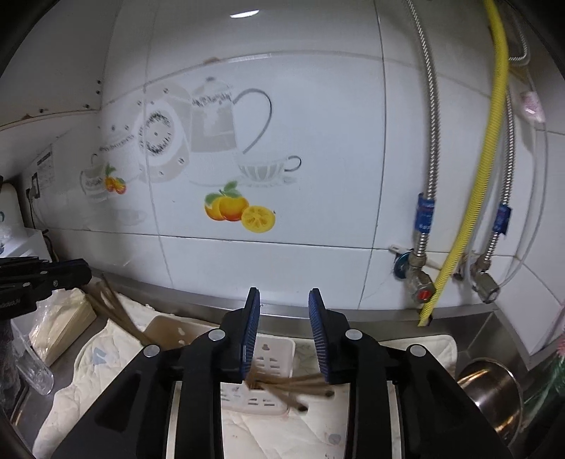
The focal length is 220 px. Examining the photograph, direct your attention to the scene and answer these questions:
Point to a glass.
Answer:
(34, 367)

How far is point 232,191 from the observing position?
273mm

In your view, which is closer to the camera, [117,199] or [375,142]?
[375,142]

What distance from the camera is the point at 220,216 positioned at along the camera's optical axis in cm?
29.0

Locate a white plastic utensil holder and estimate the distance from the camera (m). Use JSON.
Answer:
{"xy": [274, 357], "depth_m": 0.255}

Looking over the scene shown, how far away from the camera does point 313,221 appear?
274 millimetres

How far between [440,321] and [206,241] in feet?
1.35

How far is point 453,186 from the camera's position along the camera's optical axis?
8.42 inches

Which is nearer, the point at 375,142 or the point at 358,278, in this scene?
the point at 375,142

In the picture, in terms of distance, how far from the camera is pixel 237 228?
0.29 m

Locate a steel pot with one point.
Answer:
(489, 392)

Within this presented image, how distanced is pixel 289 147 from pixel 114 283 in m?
0.45

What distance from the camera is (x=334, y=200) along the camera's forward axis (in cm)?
25.8

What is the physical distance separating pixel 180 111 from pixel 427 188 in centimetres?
32.2

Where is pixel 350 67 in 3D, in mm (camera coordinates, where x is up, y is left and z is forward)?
(200, -80, 183)

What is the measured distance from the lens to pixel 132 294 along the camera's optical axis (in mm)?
359

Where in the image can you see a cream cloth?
(88, 367)

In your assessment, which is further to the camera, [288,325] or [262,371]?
[288,325]

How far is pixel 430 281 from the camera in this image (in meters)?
0.21

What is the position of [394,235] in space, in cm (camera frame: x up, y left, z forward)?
(0.6, -15.1, 26.3)

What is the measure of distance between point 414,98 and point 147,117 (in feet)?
1.19
